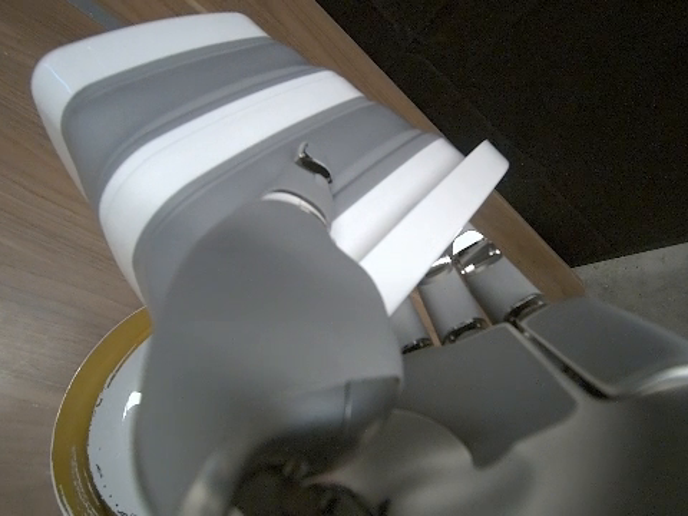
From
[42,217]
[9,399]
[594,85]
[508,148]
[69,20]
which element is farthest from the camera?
[508,148]

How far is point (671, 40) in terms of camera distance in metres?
0.421

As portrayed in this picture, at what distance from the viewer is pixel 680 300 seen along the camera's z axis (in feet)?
2.419

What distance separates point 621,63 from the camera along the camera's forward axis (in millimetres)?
463

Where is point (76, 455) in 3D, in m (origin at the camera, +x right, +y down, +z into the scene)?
(-0.243, 0.167, 0.312)

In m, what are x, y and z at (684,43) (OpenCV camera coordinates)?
(0.483, -0.279, 0.418)

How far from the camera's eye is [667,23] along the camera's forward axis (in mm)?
407

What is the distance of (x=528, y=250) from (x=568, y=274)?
0.703ft

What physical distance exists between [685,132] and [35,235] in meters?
0.929

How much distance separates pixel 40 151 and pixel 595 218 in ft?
3.318

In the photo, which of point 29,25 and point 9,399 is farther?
point 29,25

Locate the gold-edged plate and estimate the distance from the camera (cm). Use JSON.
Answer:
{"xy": [85, 430], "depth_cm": 31.9}

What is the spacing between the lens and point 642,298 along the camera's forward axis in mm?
808

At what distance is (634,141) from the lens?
1.829ft

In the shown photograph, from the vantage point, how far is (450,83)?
58.2 centimetres

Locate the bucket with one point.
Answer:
[237, 129]

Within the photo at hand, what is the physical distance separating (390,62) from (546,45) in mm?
254

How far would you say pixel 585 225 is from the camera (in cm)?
78.2
